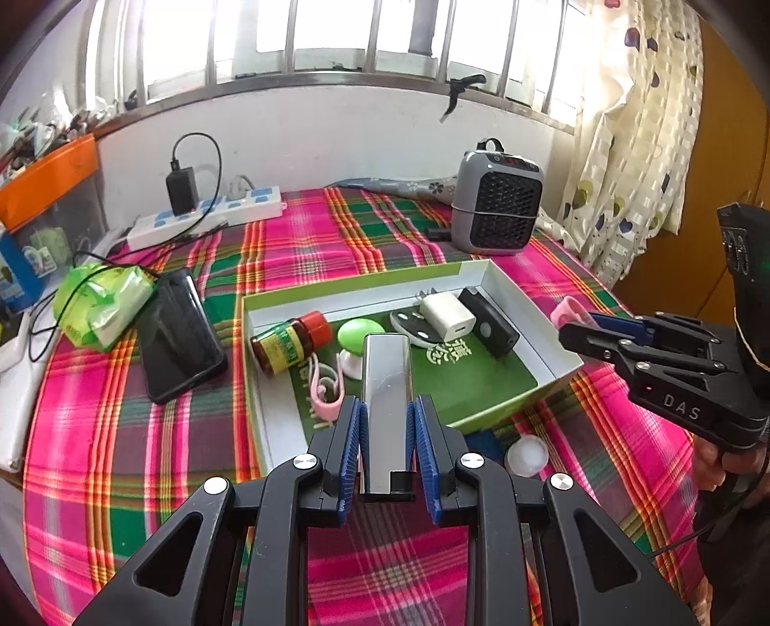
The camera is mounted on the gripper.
Seen from the camera, does the silver metal bar appear farther or closer than the box at column 553, row 357? Answer in JSON.
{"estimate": "closer"}
To bring the red-capped bottle to the black fob, should the robot move it toward the left or the right side of the image? Answer in JSON.
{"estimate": "right"}
To bring the red-capped bottle to the white charger, should the robot move it toward the left or the right side of the image? Answer in JSON.
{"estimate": "right"}
